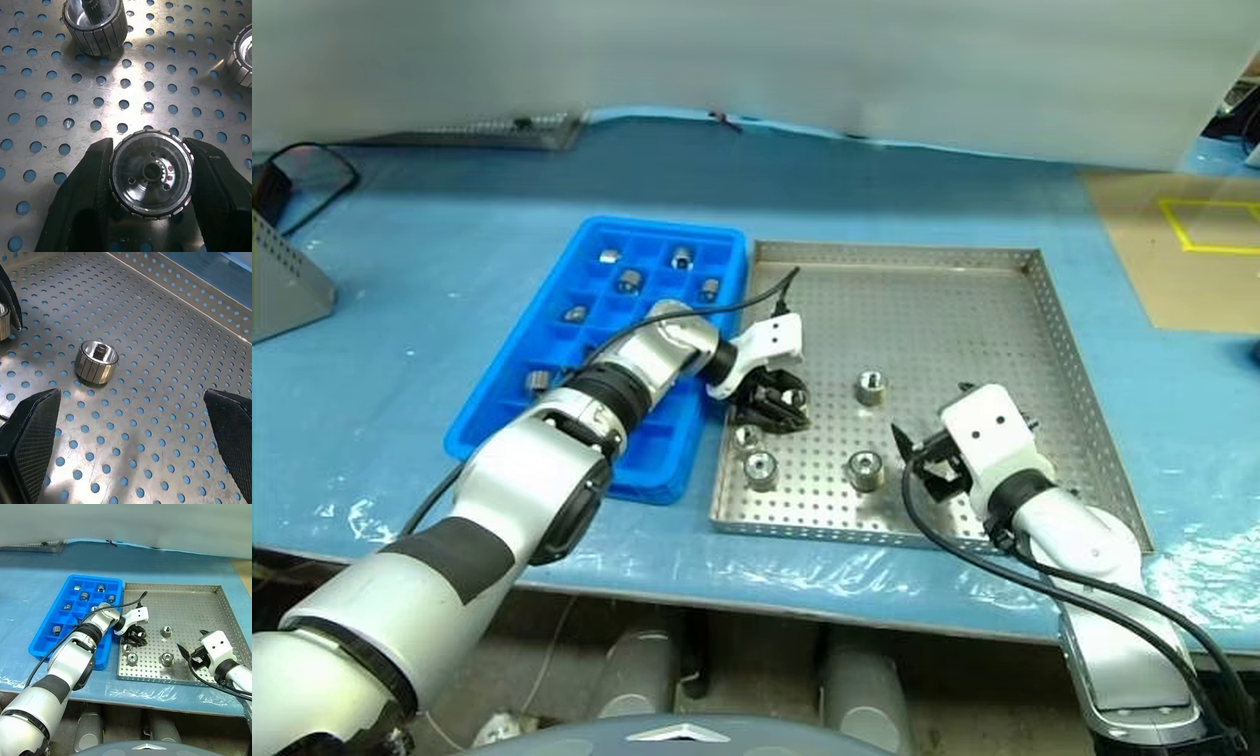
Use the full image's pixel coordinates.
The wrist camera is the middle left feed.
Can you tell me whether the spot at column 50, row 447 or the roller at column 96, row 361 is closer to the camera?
Looking at the spot at column 50, row 447 and the roller at column 96, row 361, the camera sits closer to the spot at column 50, row 447.
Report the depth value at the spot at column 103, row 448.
The depth at the spot at column 103, row 448 is 159mm.
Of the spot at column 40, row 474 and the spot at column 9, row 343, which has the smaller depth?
Between the spot at column 40, row 474 and the spot at column 9, row 343, the one closer to the camera is the spot at column 40, row 474.
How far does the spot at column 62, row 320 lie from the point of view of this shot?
The distance between the lens and the spot at column 62, row 320 is 217mm.
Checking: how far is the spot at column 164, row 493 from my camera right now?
The depth of the spot at column 164, row 493 is 159mm.
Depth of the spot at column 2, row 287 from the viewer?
From where the picture was taken, the spot at column 2, row 287 is about 162mm away.
